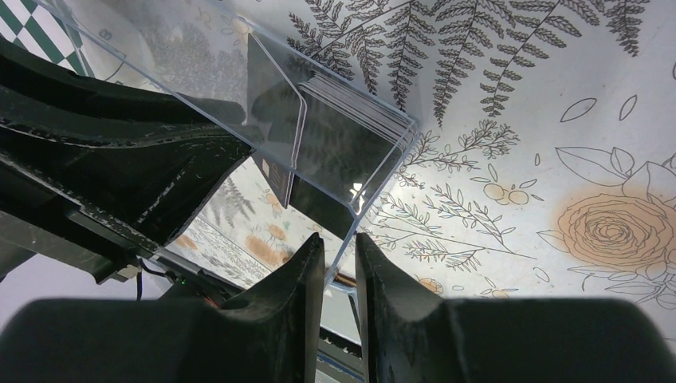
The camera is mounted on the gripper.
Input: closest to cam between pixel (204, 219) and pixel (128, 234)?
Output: pixel (128, 234)
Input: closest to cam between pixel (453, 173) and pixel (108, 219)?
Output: pixel (108, 219)
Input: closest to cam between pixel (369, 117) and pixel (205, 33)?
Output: pixel (369, 117)
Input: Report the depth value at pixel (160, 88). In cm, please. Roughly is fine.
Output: 25
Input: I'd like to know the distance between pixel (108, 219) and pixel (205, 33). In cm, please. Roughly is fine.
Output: 12
